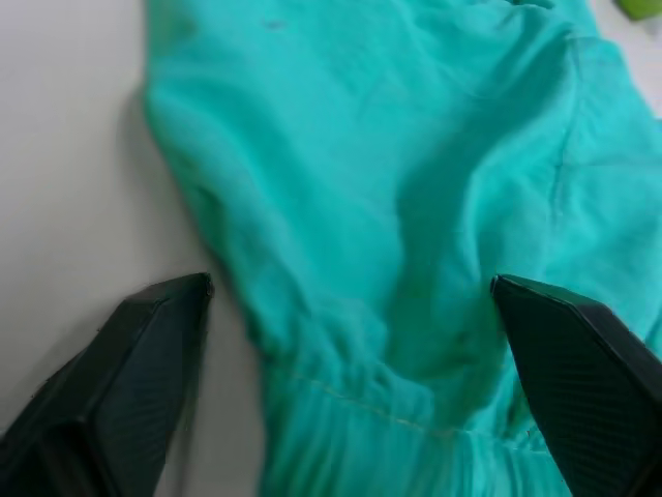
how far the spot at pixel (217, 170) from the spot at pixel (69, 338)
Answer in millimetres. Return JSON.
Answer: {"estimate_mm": 46}
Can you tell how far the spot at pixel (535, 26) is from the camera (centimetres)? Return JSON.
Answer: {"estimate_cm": 17.9}
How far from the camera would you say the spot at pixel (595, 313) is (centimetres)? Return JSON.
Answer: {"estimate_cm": 7.0}
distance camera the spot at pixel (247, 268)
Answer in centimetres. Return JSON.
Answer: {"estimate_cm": 8.6}
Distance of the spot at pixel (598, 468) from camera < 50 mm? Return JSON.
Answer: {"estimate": false}
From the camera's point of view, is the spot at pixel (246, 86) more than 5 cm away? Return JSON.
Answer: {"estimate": true}
